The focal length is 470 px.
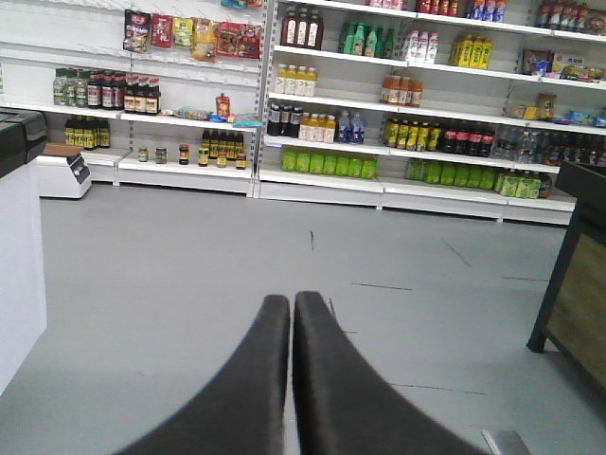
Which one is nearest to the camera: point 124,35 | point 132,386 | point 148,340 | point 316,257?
point 132,386

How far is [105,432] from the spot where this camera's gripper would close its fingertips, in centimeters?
134.4

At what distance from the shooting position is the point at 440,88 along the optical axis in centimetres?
344.6

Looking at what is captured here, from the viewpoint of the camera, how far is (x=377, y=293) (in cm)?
214.5

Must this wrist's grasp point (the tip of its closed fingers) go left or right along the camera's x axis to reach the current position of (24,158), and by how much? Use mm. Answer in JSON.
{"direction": "left", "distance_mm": 501}

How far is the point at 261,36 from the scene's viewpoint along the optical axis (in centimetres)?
325.8

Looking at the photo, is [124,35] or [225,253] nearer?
[225,253]

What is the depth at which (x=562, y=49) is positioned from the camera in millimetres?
3373

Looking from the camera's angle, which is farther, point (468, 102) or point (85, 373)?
point (468, 102)

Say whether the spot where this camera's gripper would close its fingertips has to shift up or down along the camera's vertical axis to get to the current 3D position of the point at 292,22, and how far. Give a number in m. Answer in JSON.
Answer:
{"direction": "up", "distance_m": 1.207}

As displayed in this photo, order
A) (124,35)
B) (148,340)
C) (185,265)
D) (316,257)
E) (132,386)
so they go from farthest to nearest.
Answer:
(124,35) → (316,257) → (185,265) → (148,340) → (132,386)

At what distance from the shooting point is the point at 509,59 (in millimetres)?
3405

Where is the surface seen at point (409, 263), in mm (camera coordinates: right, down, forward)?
(628, 300, 2526)

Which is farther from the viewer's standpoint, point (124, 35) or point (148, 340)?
point (124, 35)

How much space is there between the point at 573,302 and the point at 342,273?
0.97 metres

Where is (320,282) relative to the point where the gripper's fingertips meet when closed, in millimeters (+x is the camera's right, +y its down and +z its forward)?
(129, 318, 2058)

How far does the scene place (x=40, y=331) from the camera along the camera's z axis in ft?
3.53

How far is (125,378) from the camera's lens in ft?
4.70

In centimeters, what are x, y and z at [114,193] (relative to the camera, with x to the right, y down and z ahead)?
(-113.6, -8.6, 299.0)

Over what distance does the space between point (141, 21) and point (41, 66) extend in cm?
77.3

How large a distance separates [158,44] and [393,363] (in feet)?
8.56

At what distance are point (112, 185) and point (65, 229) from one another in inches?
31.15

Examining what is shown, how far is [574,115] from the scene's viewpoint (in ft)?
11.39

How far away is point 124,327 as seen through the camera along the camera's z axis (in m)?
1.67

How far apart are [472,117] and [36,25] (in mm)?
3016

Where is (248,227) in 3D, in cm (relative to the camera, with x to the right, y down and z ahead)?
(-25.7, 12.0, 270.8)

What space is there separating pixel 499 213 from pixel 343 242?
1.42 metres
